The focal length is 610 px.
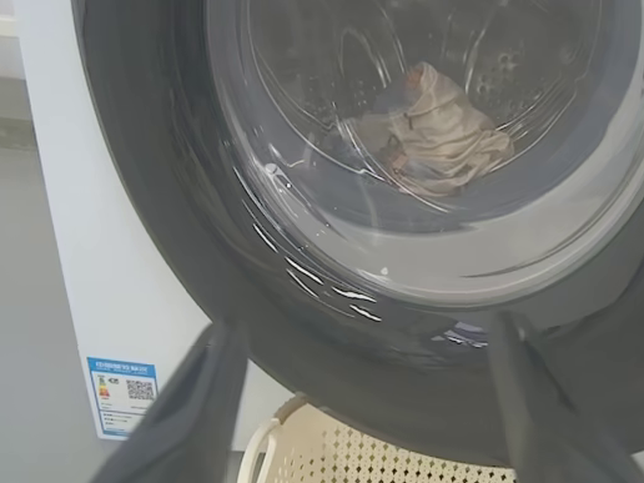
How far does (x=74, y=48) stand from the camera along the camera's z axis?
0.473 meters

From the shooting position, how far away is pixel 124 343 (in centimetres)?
60.6

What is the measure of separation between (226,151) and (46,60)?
15.3cm

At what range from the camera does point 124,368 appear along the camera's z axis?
62.0 centimetres

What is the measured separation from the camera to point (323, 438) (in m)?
0.600

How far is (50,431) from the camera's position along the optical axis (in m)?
0.714

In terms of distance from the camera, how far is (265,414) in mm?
618

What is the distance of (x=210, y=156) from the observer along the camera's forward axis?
1.545 ft

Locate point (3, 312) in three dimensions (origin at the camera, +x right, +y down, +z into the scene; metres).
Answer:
(-0.449, 0.104, 0.906)

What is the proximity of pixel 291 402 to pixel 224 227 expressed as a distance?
0.623 feet

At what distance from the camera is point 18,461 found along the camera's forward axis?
67.6cm

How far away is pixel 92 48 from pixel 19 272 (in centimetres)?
66.6

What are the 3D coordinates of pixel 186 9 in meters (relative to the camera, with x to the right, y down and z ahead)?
(-0.091, -0.159, 0.437)

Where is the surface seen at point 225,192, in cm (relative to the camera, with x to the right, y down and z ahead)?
(-7.1, -3.5, 47.3)

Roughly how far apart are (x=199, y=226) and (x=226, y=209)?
26 mm

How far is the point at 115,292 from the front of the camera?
1.890 ft
